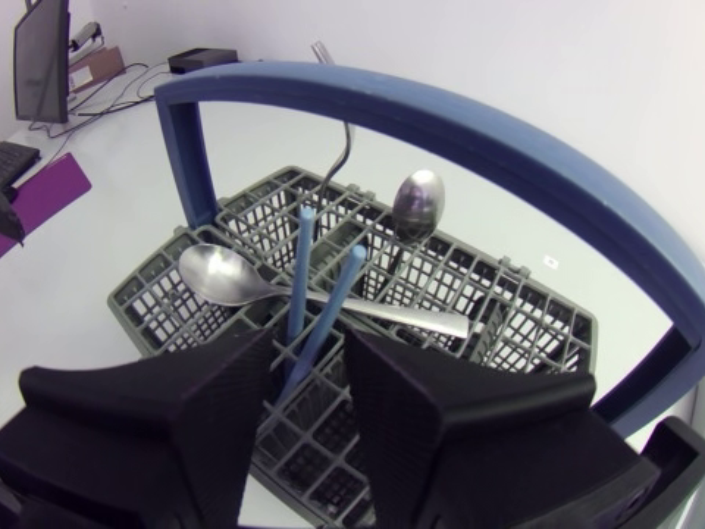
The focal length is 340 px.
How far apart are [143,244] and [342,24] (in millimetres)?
598

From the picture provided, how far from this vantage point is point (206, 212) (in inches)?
6.55

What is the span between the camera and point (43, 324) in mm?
243

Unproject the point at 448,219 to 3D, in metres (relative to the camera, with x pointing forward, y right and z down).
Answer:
(0.370, 0.111, -0.050)

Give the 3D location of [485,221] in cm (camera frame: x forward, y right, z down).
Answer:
(37.1, 15.8, -4.9)

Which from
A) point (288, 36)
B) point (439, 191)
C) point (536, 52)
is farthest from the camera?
point (288, 36)

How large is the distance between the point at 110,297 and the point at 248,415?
0.351ft

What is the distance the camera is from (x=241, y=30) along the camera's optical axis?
744 millimetres

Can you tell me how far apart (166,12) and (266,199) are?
1332mm

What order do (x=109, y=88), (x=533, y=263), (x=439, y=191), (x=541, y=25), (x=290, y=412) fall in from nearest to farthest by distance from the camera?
(x=290, y=412)
(x=439, y=191)
(x=533, y=263)
(x=541, y=25)
(x=109, y=88)

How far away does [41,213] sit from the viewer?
1.190ft

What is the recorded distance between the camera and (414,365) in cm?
7.0

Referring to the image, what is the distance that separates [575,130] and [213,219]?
1.865ft

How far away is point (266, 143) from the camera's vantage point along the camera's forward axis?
0.478 m

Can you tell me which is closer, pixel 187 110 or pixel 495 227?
pixel 187 110

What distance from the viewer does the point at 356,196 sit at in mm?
196

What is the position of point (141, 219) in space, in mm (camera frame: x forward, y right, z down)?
(357, -263, -55)

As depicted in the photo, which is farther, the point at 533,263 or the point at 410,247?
the point at 533,263

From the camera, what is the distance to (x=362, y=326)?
14.0 centimetres

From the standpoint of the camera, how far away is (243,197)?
0.193 m

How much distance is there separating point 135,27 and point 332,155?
5.089 ft

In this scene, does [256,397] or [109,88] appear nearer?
[256,397]

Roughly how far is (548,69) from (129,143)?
2.502ft
